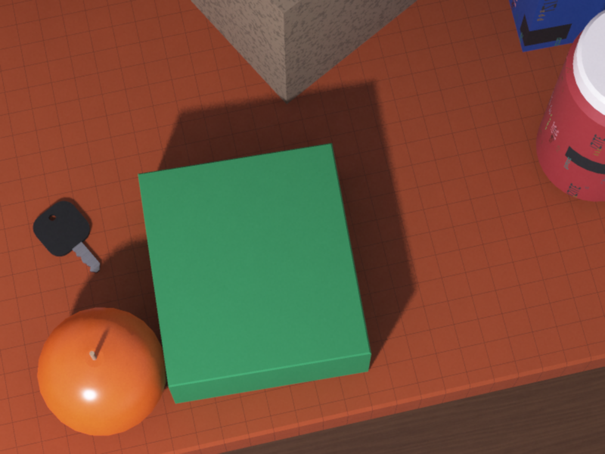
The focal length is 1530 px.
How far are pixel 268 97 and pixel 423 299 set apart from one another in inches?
5.91

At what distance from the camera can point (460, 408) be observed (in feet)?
5.29

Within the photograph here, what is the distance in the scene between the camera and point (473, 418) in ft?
5.28

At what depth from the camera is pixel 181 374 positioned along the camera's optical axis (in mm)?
794

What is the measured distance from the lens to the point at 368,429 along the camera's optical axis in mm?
1606

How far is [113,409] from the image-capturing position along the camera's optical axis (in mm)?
781

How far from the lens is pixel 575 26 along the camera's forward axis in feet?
2.87

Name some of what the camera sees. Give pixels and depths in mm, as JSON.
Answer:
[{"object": "key", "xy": [65, 233], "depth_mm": 861}]

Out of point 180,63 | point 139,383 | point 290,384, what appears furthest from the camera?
point 180,63

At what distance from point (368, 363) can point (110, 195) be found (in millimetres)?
179

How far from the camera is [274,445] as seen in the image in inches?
63.03

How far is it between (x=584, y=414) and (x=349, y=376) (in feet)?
2.71

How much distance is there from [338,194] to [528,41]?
0.15 m

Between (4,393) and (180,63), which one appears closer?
(4,393)

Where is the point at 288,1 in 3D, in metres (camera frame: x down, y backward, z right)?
(-0.114, -0.776, -0.007)

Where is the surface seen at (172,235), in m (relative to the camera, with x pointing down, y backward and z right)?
(0.005, -0.817, -0.069)

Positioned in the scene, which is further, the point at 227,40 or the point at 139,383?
the point at 227,40

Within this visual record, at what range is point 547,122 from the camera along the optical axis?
83.1 centimetres
